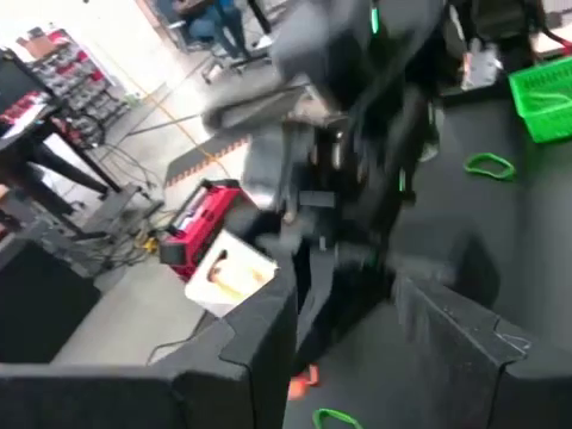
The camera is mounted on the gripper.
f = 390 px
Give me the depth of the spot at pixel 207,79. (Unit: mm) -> 5154 millimetres
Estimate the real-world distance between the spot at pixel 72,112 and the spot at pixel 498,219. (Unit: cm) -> 345.1 centimetres
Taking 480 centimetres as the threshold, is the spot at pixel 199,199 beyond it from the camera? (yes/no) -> No
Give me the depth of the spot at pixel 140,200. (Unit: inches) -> 134.3 inches
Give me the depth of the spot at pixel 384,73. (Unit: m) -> 0.220 metres
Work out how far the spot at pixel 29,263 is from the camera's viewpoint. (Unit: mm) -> 2335 millimetres
